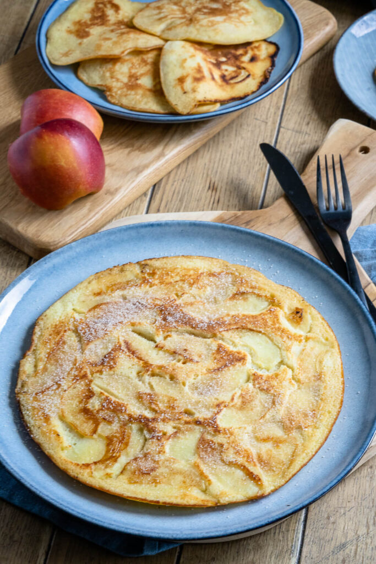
Query: Camera-to-spot at pixel 167,286 range in centimetres? No need to be exact. Digits only.
Result: 59
Query: What's the camera depth reading for the fork tine at 345,187 in centimetres? No need to be exact. Digits only.
Result: 66
Query: So how far away from us is the spot at pixel 67,329 in this picture in centimetres? No need to be exact. Digits only.
Result: 57
Query: What distance separates the fork handle from the camera in centimetres? No need to be exact. Digits only.
Result: 62
Query: distance camera the black fork
(in centimetres) No need to be exact. Digits only.
Result: 65
Query: distance camera the nectarine at 57,163
(in centimetres) No need to be exact. Digits only.
Result: 64
Query: How far off is the spot at pixel 29,158 from whoever took this picture in centimetres? No need to be exact. Digits only.
Result: 64
